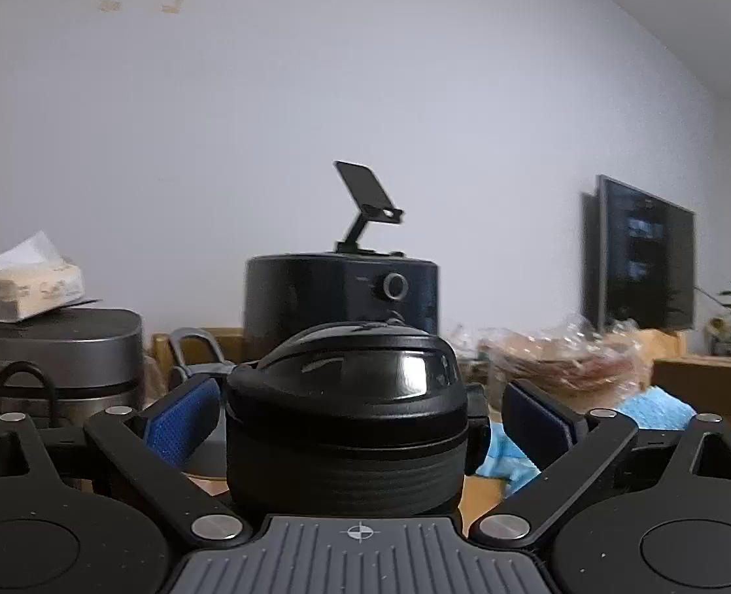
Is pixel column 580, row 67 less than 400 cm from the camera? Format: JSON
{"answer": true}
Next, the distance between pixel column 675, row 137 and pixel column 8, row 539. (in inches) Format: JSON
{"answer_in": 107.3}
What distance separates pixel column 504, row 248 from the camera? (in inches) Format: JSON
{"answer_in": 53.3}
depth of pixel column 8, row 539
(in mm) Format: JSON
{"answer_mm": 51}
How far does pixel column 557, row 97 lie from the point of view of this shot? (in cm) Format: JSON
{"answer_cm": 148.6}
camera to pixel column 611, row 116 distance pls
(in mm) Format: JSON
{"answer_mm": 1678}
